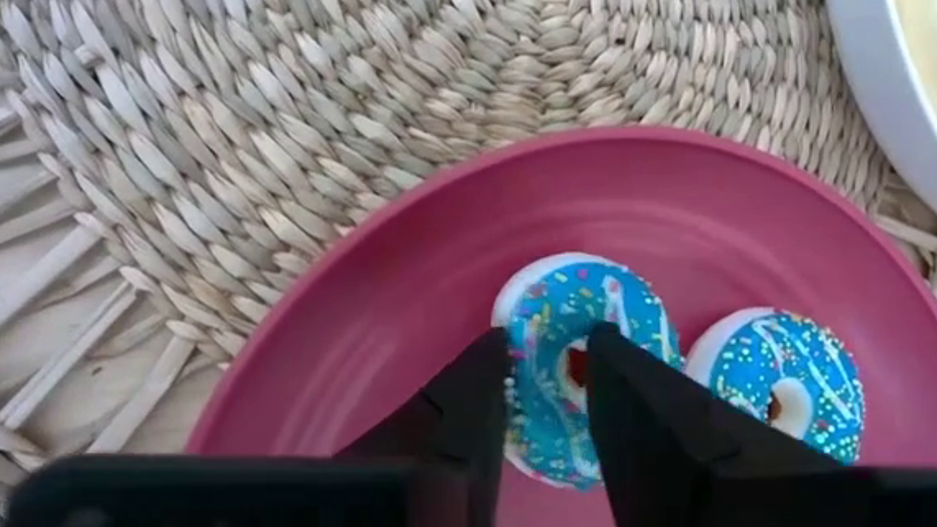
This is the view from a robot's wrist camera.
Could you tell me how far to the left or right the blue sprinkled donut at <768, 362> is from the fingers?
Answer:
Roughly 0.06 m right for the blue sprinkled donut at <768, 362>.
